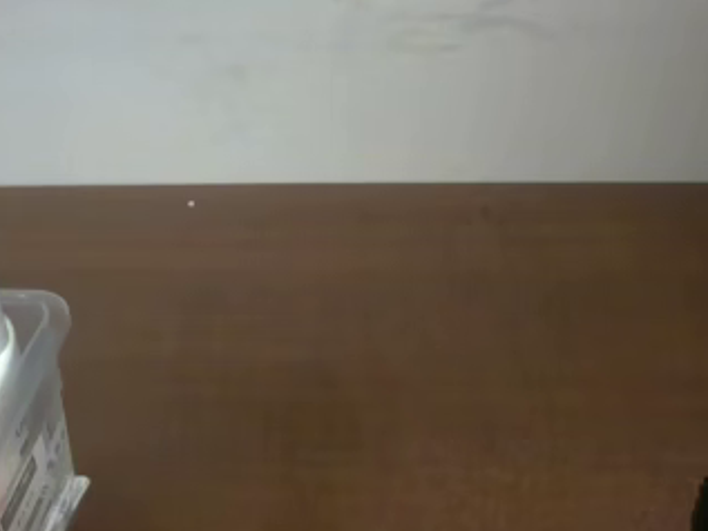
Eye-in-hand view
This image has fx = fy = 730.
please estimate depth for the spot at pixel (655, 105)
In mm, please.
610 millimeters.
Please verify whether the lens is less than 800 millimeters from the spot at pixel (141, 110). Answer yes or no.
Yes.
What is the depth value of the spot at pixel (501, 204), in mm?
598 millimeters.
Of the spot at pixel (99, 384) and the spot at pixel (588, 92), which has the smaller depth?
The spot at pixel (99, 384).
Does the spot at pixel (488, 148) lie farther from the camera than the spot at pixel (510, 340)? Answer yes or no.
Yes.
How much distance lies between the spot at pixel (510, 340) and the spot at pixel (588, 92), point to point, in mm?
270 millimeters.
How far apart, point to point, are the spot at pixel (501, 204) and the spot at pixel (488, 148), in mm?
56 millimeters.
